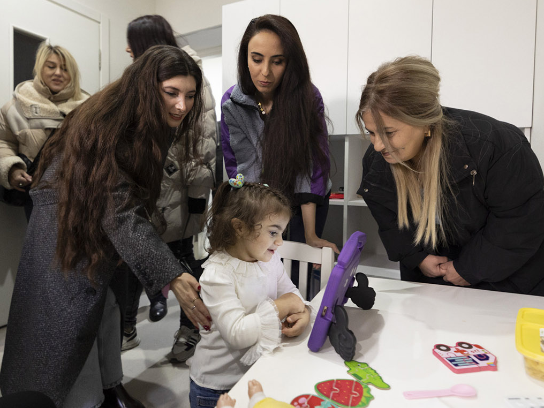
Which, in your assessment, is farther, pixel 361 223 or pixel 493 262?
pixel 361 223

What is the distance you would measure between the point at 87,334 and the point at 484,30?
80.1 inches

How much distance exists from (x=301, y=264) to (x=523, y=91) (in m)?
1.27

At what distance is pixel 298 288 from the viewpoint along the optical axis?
1481mm

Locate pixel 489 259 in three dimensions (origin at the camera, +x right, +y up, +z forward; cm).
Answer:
(68, -17, 123)

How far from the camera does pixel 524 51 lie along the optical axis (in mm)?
1693

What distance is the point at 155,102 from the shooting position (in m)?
1.17

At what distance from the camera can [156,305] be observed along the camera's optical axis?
250 centimetres

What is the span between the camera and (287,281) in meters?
1.23

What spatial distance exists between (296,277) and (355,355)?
3.33 feet

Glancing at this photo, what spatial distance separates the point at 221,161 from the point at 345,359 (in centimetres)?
180

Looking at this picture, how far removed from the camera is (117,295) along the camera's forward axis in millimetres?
1401

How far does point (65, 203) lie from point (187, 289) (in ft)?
1.43

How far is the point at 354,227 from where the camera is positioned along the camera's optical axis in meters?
2.34

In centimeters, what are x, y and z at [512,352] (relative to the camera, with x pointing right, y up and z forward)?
(50, -31, 83)

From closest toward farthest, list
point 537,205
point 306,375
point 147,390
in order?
1. point 306,375
2. point 537,205
3. point 147,390

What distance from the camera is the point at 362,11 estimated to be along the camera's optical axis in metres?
2.01

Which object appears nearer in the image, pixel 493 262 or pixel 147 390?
pixel 493 262

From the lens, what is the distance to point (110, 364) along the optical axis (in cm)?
148

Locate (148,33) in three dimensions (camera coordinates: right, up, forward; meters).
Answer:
(-0.63, 0.86, 1.86)

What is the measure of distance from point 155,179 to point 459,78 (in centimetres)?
150

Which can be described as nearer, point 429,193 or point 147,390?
point 429,193

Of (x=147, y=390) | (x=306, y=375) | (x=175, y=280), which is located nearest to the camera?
(x=306, y=375)
